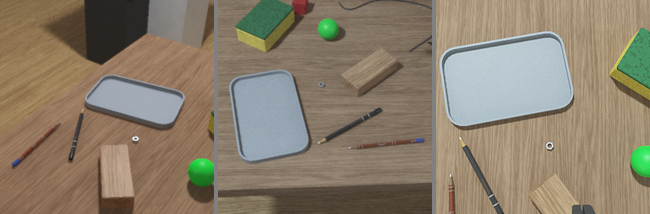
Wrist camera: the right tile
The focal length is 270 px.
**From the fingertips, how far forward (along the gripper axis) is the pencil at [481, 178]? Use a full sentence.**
The along-axis distance from the fingertips to the pencil at [481, 178] works out to 21.8 cm.

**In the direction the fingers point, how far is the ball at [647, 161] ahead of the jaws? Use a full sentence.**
The axial distance from the jaws to the ball at [647, 161] is 20.3 cm.

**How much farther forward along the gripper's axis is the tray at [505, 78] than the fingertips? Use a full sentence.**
In the pointing direction, the distance still to close between the jaws and the tray at [505, 78] is 29.0 cm.

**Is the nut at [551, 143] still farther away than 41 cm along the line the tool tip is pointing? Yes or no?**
no

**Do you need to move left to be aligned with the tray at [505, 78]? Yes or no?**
yes

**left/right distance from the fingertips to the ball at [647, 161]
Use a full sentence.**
The lateral move that lines the hand up with the ball at [647, 161] is 12.5 cm to the right.

